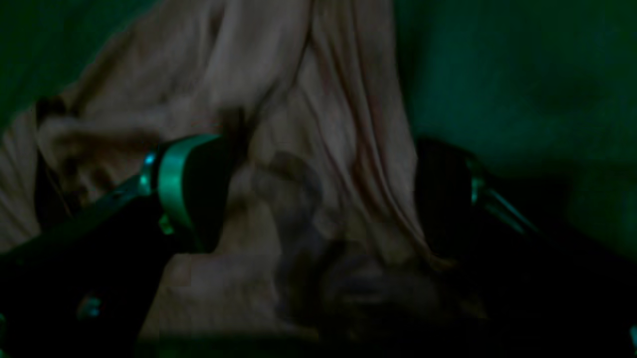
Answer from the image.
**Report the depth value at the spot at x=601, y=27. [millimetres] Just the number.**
77

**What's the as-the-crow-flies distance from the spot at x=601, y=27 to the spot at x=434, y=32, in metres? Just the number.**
0.046

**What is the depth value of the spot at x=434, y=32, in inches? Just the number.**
3.7

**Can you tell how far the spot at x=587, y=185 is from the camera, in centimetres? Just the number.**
8.7

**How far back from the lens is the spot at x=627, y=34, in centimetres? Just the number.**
7.5

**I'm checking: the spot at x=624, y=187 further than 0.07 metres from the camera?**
yes

